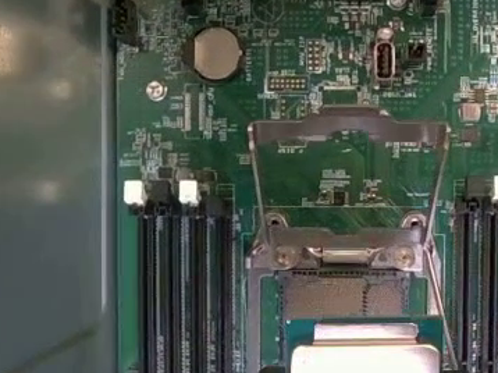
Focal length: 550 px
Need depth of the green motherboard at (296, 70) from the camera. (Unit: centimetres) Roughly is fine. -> 22 cm
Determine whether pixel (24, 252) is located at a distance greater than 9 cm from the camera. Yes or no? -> yes
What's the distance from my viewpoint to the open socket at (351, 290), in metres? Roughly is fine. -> 0.21 m
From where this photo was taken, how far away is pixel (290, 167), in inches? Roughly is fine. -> 9 in
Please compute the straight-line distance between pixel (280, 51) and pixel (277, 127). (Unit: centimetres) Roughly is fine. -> 6 cm
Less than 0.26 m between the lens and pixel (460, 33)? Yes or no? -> yes
